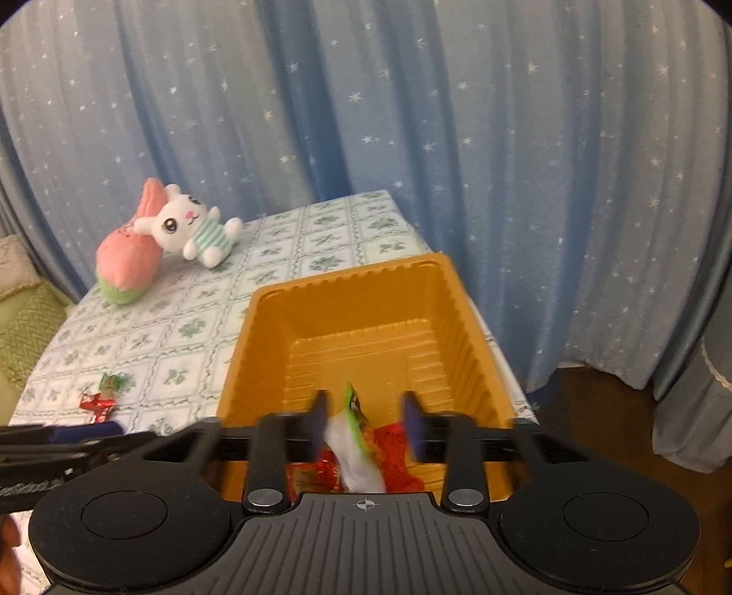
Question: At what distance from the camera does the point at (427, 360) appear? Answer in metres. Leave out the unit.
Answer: 0.324

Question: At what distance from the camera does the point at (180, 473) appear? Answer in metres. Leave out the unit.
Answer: 0.059

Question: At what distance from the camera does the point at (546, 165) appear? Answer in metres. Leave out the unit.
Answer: 0.600

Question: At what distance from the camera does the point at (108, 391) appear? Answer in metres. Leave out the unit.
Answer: 0.357

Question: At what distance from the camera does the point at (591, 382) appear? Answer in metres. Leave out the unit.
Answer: 1.039

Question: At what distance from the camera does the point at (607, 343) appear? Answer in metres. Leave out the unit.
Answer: 0.964

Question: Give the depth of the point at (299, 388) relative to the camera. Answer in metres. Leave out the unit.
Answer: 0.327

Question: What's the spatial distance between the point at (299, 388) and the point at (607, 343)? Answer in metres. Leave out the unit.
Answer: 1.101

